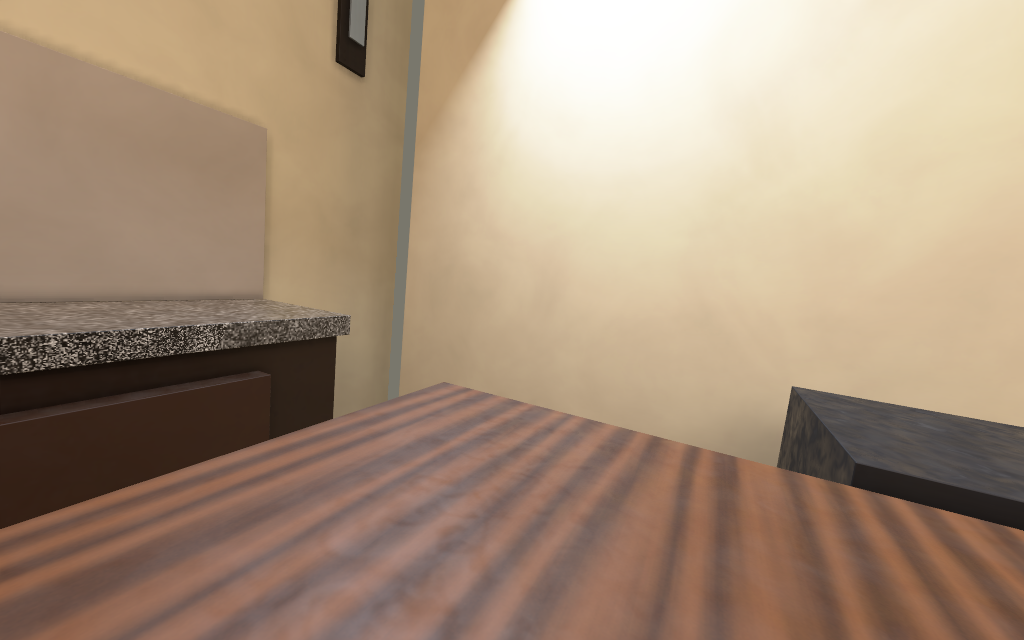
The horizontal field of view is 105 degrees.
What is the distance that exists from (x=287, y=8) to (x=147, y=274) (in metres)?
1.006

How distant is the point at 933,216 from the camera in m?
0.898

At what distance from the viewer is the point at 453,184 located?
4.833 ft

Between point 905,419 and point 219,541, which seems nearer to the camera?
point 219,541

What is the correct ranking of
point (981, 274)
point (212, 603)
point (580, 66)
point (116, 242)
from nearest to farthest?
1. point (212, 603)
2. point (981, 274)
3. point (116, 242)
4. point (580, 66)

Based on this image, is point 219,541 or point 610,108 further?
point 610,108

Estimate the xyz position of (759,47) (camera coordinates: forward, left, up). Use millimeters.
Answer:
(1025, -640, 704)

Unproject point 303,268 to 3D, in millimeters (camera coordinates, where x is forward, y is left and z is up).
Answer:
(1544, 812, 201)

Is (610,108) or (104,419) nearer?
(104,419)

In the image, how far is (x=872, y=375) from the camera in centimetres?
96.3

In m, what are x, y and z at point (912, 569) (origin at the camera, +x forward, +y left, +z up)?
(0.321, -0.324, -0.202)

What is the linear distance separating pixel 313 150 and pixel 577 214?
104.4 centimetres

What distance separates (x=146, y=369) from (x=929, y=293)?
1.702m

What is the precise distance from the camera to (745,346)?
1.080m

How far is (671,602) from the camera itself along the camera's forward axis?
263mm

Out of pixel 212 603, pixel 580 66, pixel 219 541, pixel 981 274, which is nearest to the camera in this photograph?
pixel 212 603

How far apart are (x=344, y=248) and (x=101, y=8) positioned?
2.974 ft

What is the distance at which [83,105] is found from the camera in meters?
0.941

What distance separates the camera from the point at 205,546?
0.891ft

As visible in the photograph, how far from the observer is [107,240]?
1011 millimetres

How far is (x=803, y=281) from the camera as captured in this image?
3.324 feet

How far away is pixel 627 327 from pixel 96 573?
1159 millimetres

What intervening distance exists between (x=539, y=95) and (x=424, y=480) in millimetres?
1292
